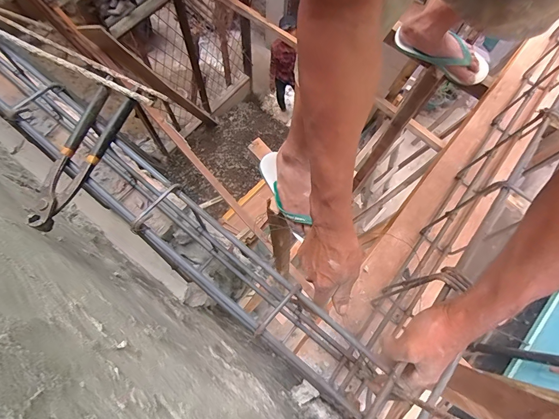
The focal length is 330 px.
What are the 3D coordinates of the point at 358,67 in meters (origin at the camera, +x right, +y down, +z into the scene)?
(0.081, -0.145, 0.336)

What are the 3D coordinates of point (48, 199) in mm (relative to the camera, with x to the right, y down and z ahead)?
(-268, -12, 382)

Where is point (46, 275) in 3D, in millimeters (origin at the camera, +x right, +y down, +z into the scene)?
(-208, 59, 295)

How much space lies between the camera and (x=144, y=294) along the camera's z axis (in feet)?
1.723

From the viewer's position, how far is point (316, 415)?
55.4 centimetres

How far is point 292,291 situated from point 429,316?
0.153 m

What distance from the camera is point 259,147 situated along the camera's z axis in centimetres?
80.0

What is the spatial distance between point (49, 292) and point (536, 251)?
41.5 cm

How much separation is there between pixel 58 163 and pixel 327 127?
326 millimetres

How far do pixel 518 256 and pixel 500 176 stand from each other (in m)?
0.499

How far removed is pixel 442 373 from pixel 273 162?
526 millimetres

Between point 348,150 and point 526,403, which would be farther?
point 526,403

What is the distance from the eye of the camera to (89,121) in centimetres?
42.3

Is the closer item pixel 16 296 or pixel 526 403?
pixel 16 296

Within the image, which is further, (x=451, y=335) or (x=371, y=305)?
(x=371, y=305)

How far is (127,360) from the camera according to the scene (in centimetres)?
26.5

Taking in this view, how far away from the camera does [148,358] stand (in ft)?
1.000

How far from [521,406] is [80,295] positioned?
55.0 cm

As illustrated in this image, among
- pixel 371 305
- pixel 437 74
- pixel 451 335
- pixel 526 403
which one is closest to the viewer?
pixel 451 335

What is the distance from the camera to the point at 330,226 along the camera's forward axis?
0.401m

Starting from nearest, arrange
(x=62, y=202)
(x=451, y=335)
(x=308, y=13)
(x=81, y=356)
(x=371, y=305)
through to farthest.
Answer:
(x=81, y=356) < (x=308, y=13) < (x=451, y=335) < (x=62, y=202) < (x=371, y=305)

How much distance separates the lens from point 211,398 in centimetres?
33.4

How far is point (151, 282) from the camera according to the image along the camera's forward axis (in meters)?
0.587
